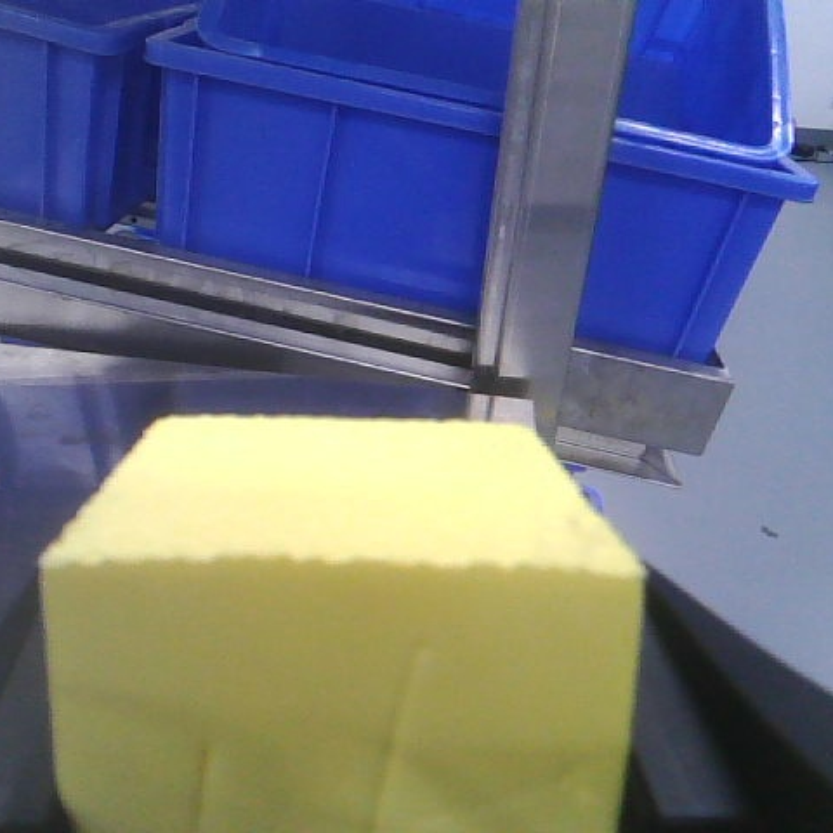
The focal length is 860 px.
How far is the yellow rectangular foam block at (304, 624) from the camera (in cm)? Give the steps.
Actual size ≈ 5.2 cm
Endpoints: (47, 624), (639, 624)
Apparent size = 639 − 47 = 592 px
Depth = focal length × actual size ÷ apparent size = 860 × 5.2 ÷ 592 = 7.6 cm
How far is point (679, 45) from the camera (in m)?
0.859
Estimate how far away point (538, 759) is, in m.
0.080
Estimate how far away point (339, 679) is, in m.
0.078
